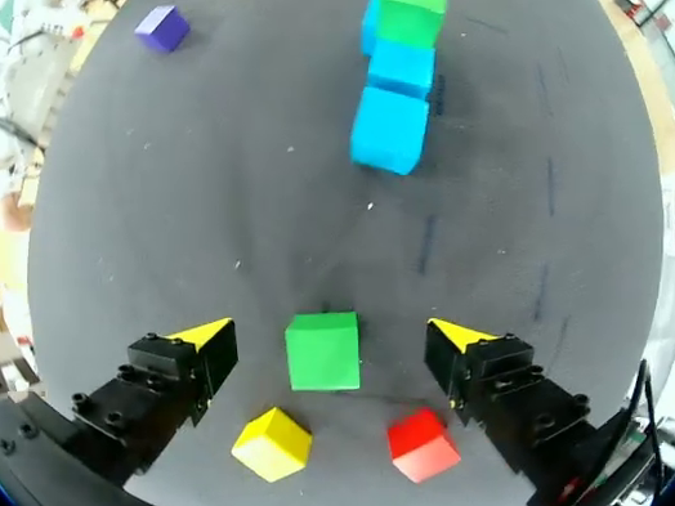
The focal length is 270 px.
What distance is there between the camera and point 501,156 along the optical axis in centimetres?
13.2

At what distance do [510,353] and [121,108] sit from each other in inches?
10.93

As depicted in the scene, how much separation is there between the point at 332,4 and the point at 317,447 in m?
0.30

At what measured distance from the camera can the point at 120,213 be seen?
145 mm

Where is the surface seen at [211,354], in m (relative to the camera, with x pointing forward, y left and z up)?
(0.086, 0.045, -0.038)

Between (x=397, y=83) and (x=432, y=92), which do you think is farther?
(x=432, y=92)

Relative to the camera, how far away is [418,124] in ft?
0.34

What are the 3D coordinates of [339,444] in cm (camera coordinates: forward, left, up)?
(14.2, -0.1, -12.3)

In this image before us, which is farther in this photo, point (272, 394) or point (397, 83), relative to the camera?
point (272, 394)

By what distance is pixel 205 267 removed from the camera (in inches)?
5.59

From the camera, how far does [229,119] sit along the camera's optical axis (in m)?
0.14

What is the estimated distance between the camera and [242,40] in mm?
138

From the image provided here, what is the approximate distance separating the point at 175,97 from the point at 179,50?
1.96 inches

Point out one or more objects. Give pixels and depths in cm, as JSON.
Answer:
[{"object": "loose green cube", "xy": [323, 349], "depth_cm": 10.8}]

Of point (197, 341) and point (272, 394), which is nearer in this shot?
point (197, 341)

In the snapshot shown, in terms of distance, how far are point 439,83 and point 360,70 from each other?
0.05 metres

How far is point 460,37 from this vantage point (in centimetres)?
13.1

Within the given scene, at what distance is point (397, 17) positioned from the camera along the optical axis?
86mm
